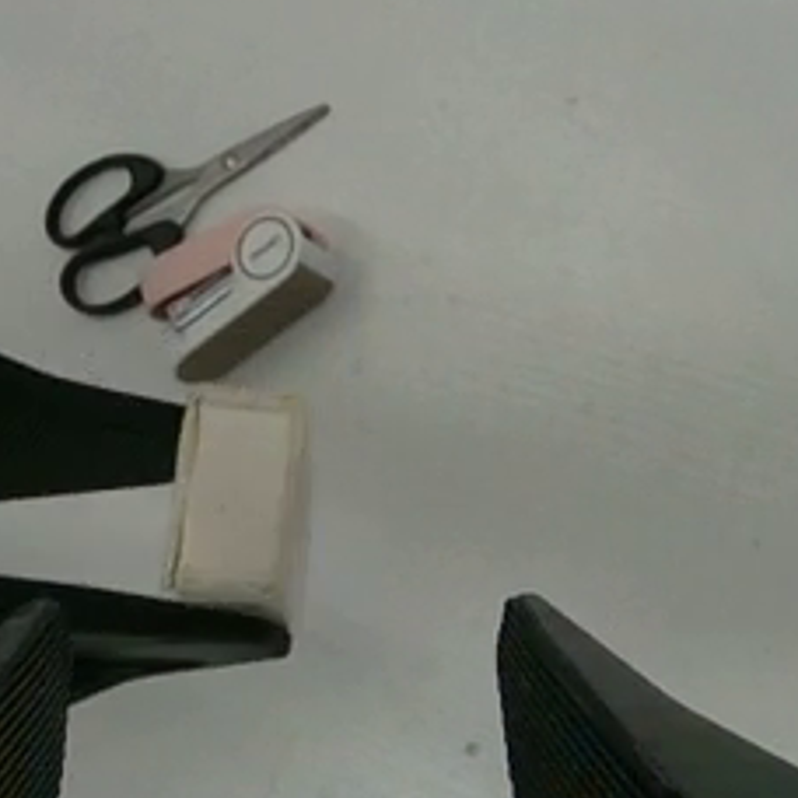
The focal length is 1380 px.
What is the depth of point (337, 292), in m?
0.452
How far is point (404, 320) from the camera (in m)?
0.438
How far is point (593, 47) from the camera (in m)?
0.423
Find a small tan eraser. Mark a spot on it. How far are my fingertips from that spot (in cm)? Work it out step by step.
Where the fingertips would meet: pixel (284, 593), depth ≈ 14.9 cm
Small tan eraser: pixel (243, 460), depth ≈ 19.8 cm
Ahead = object depth − fingertip depth = 19.8 − 14.9 = 4.9 cm
Right of the fingertips ≈ -0.6 cm
Down from the fingertips ≈ -1.3 cm
Total distance = √(ahead² + right² + down²) = √(4.9² + (-0.6)² + (-1.3)²) = 5.1 cm
